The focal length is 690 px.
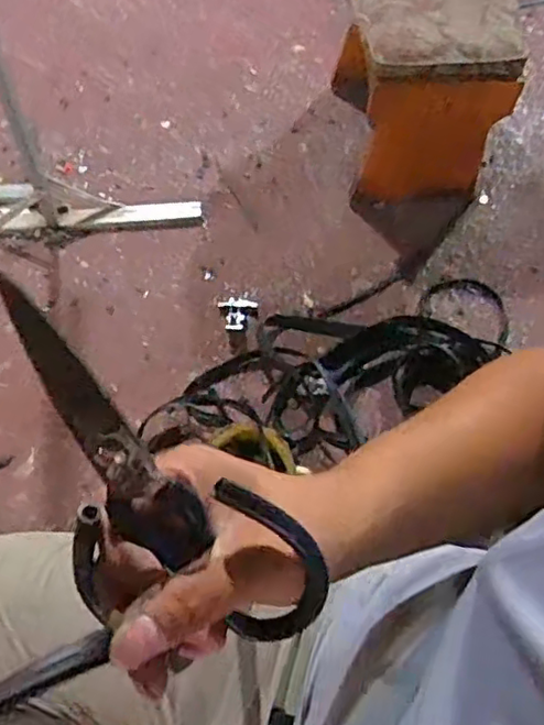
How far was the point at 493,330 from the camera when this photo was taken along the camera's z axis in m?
1.290

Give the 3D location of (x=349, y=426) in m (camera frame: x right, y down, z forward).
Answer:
(0.129, 0.103, 1.187)

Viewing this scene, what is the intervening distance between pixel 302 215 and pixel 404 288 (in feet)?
0.860

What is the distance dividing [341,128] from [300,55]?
23.7 cm

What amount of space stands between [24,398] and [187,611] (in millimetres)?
1014

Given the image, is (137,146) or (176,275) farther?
(137,146)

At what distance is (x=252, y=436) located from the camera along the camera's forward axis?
1.160 m

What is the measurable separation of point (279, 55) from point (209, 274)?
2.098 ft

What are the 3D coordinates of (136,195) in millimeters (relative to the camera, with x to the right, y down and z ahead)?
(-291, -360, 1422)

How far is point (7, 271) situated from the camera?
1.303 meters

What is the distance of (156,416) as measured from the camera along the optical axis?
118.0cm

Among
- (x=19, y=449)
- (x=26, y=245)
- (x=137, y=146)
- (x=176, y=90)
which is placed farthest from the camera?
(x=176, y=90)

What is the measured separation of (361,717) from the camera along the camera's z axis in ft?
1.257

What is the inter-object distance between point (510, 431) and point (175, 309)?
931mm

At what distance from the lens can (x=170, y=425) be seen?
118.4cm

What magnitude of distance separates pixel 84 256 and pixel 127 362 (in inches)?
9.53

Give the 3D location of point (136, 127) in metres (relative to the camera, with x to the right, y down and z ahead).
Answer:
(-0.312, -0.542, 1.507)

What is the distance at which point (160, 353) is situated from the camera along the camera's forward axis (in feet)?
4.147

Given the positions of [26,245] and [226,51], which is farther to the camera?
[226,51]

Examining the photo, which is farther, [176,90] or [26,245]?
[176,90]

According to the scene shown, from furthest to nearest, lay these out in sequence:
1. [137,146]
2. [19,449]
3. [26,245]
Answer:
[137,146] > [26,245] > [19,449]

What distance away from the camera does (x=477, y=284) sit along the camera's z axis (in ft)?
4.444

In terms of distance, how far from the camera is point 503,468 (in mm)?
418
